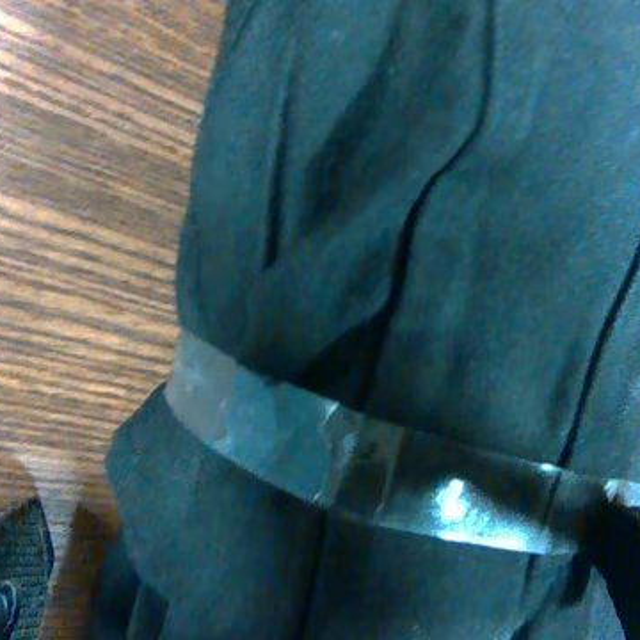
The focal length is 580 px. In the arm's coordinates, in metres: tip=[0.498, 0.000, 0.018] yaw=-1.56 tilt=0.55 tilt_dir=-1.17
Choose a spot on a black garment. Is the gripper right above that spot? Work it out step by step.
Black garment: at (489, 166)
Spot straight below the gripper: (338, 529)
Offset right in the picture ≈ 0.022 m
Offset up in the picture ≈ 0.058 m
Picture right, in the arm's axes = (cos(yaw), sin(yaw)) = (cos(-1.56), sin(-1.56)) = (0.011, -1.000)
Picture up, in the arm's axes = (-sin(yaw), cos(yaw)) = (1.000, 0.011)
Move = offset right * picture right + offset up * picture up = 0.022 * (0.011, -1.000) + 0.058 * (1.000, 0.011) = (0.058, -0.021) m
Target = tip + move = (0.498, 0.000) + (0.058, -0.021) = (0.556, -0.021) m
Distance to move = sqrt(0.058^2 + (-0.021)^2) = 0.062 m
Lined up (within 0.02 m)? 0.062 >= 0.02, so no
